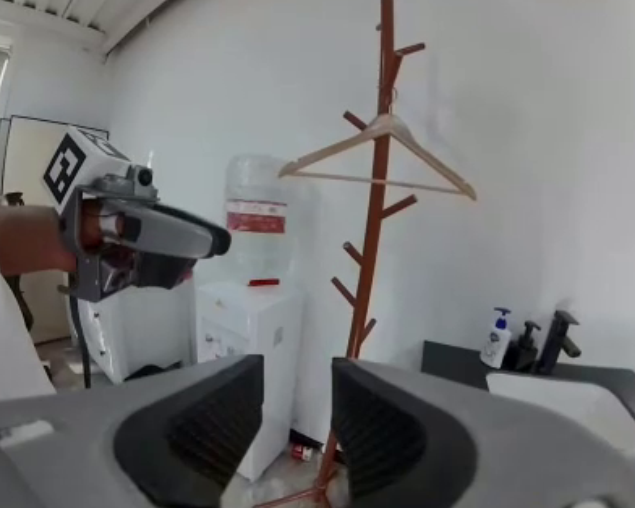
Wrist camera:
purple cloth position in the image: Not found.
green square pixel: Not in frame.
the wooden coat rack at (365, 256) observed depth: 0.54 m.
